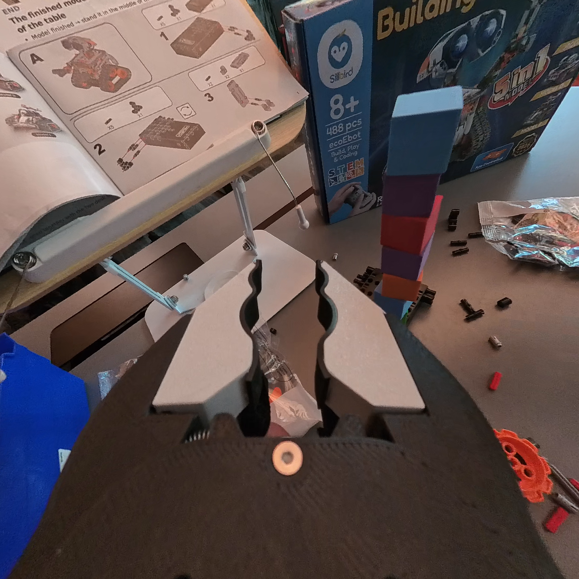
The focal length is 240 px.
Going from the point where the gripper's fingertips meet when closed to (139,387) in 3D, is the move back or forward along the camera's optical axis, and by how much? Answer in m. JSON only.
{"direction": "back", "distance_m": 0.085}

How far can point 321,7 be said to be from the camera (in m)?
0.200

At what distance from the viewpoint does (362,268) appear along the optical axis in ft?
1.018

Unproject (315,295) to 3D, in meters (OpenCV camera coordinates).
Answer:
(0.033, 0.008, 0.303)

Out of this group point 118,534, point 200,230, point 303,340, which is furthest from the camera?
point 200,230

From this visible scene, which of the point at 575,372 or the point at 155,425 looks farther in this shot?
the point at 575,372

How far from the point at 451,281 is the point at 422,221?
0.179 metres

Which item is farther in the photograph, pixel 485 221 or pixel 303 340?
pixel 485 221

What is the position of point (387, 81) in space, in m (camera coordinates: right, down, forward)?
(0.098, -0.209, 0.244)

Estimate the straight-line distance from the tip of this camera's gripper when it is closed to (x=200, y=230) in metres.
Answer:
0.373

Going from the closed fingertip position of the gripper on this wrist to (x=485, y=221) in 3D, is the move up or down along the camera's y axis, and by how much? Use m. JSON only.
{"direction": "up", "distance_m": 0.068}

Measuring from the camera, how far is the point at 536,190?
1.028 feet

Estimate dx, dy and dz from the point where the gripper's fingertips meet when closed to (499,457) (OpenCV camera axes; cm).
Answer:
(4.6, 5.2, -9.9)

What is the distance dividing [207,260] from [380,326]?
0.365 metres

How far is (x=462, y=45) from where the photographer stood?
0.234 metres

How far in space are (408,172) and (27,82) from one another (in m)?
0.262

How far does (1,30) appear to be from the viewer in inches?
6.74

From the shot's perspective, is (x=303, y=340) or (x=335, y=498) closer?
(x=335, y=498)

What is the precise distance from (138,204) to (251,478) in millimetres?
189

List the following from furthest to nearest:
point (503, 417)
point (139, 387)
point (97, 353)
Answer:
1. point (97, 353)
2. point (503, 417)
3. point (139, 387)

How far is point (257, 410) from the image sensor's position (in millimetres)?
210

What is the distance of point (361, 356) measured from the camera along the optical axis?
76mm

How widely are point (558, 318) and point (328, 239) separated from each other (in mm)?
253

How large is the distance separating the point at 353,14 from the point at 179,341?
287 mm

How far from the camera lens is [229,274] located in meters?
0.350

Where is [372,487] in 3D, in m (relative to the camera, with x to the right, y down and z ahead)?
(0.015, 0.037, 0.045)

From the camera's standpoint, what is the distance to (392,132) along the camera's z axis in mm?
101
